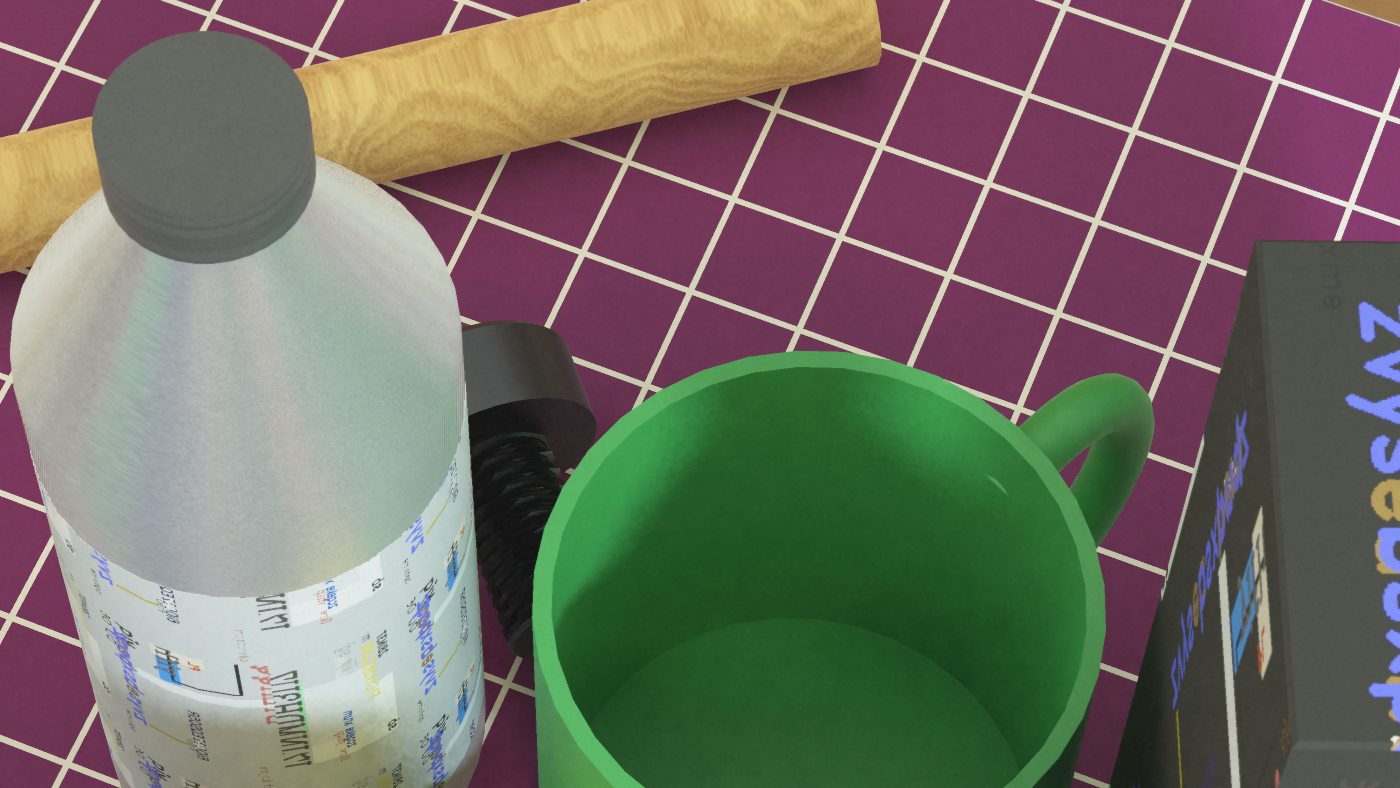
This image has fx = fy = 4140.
1. How far back from the lens is the bottle located at x=254, y=444? (Unit: millimeters)
I'd estimate 597 mm.
2. Work out how far the mug located at x=830, y=582 is from the camera's viewpoint. (Unit: millimeters)
Its depth is about 736 mm.
3. How far does the spot at x=106, y=42 lie from the point of view of this shot? (Unit: millimeters)
Its depth is about 812 mm.
4. What is the depth value of the spot at x=618, y=774? (Unit: millimeters)
Its depth is about 633 mm.
